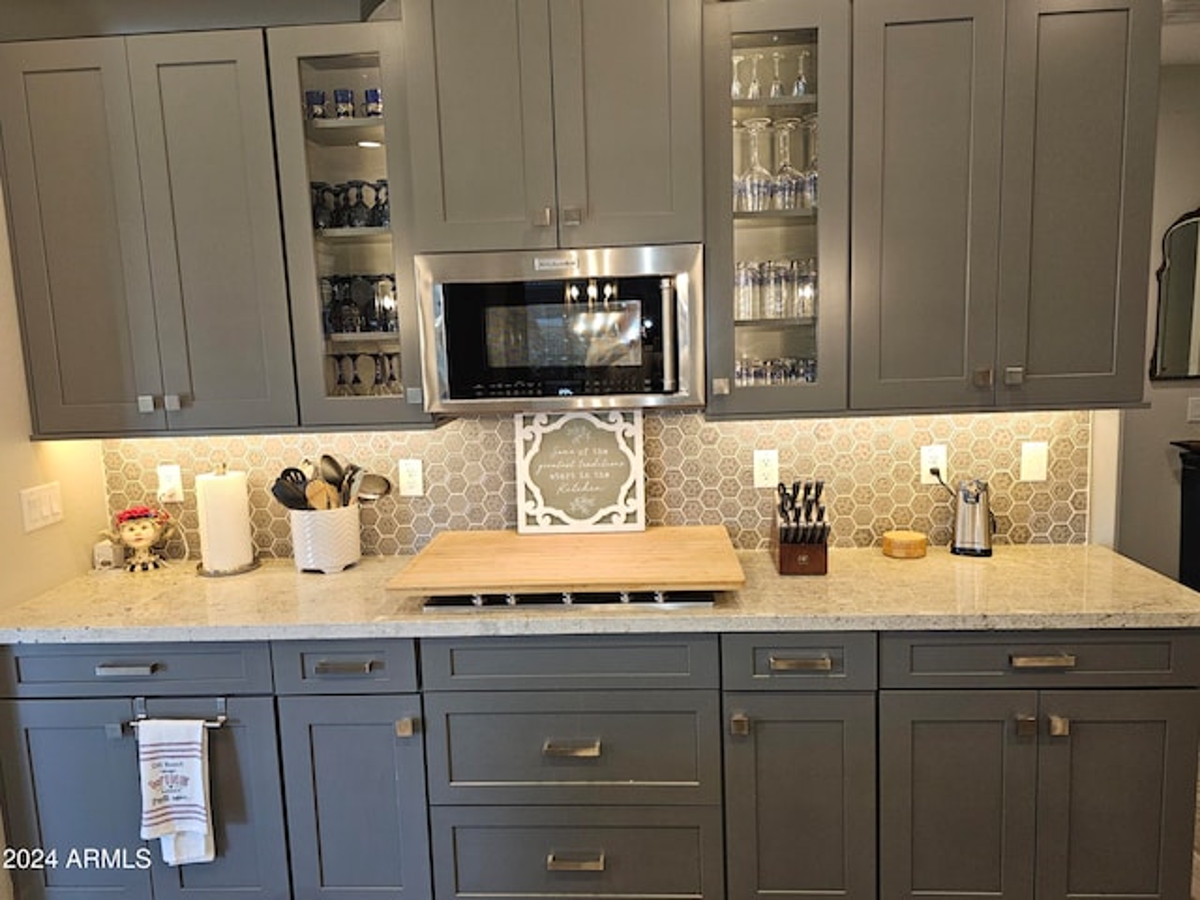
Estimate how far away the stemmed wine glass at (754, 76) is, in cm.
197.5
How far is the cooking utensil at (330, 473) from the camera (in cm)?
231.2
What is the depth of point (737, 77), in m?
1.97
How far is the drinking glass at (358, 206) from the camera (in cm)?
208.2
